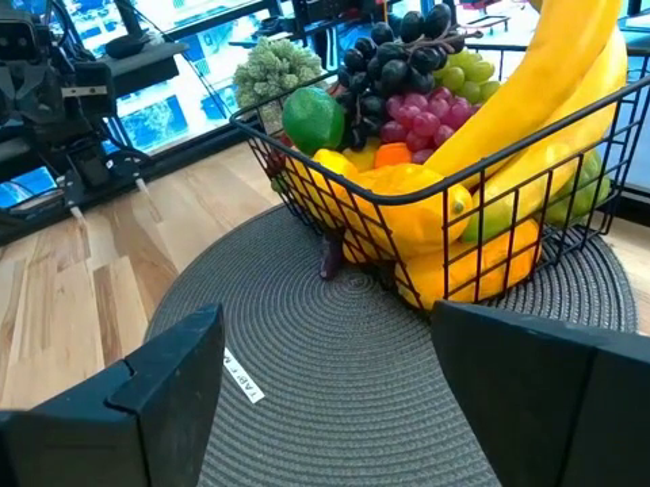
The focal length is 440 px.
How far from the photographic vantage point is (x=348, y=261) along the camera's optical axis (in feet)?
1.310

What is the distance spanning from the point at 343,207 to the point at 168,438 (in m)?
0.265

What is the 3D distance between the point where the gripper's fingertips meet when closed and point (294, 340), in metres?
0.230

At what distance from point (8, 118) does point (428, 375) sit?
0.486 metres

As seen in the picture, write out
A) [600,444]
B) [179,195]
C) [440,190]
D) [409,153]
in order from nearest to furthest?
[600,444]
[440,190]
[409,153]
[179,195]

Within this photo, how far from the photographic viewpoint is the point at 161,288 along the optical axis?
0.430 m

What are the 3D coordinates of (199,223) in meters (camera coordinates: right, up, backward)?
(-0.156, 0.024, -0.534)

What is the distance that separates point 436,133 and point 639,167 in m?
2.074

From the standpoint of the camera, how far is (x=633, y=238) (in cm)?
34.5

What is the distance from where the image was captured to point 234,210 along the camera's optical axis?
1.772 feet

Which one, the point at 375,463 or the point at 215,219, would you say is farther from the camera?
the point at 215,219

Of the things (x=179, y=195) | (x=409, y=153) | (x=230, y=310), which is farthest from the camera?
(x=179, y=195)

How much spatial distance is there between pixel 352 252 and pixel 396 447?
0.166m

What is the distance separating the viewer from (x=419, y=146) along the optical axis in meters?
0.340

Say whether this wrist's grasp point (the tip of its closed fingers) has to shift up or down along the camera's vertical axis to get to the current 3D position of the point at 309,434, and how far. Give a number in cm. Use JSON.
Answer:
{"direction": "down", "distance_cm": 9.7}

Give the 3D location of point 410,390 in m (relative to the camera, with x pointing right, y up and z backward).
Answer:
(0.052, -0.091, -0.277)

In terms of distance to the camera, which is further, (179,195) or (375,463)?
(179,195)

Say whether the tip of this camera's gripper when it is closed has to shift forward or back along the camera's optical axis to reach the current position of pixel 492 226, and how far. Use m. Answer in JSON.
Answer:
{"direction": "forward", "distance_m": 0.170}

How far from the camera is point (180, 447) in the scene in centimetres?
7.3

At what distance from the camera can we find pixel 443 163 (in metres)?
0.296

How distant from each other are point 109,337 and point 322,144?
0.846ft

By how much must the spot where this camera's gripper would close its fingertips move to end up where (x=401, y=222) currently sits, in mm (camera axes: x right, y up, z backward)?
(44, 31, -161)

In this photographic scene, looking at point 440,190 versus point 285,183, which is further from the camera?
point 285,183

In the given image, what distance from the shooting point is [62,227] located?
625mm

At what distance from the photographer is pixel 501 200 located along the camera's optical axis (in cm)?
27.5

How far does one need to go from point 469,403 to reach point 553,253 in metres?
0.290

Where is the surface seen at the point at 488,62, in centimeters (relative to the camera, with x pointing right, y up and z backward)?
(13.8, 15.5, -38.7)
